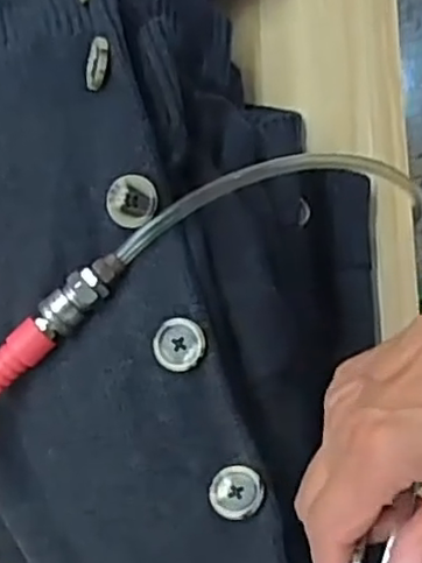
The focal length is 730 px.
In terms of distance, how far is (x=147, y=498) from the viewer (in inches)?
14.06

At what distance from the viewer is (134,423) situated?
1.212ft

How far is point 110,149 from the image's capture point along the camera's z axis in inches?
15.76

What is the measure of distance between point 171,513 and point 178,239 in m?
0.143

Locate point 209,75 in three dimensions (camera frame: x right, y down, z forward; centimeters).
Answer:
(-0.5, -13.5, 53.3)

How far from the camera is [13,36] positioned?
45.4cm

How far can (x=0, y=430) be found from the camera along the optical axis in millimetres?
405

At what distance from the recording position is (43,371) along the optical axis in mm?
393

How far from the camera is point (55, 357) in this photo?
39.1 centimetres

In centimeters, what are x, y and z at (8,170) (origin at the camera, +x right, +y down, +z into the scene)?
(-11.5, -6.1, 41.9)

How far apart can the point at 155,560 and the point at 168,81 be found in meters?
0.262

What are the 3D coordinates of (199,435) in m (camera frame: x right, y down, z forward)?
(-0.006, 0.078, 0.366)

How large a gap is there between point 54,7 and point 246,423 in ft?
0.917

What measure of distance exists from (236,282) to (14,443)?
15.2 cm

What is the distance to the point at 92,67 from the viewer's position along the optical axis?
427mm

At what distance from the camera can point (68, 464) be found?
37.9 cm

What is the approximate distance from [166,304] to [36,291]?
81 mm

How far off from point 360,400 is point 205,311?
10.8 cm
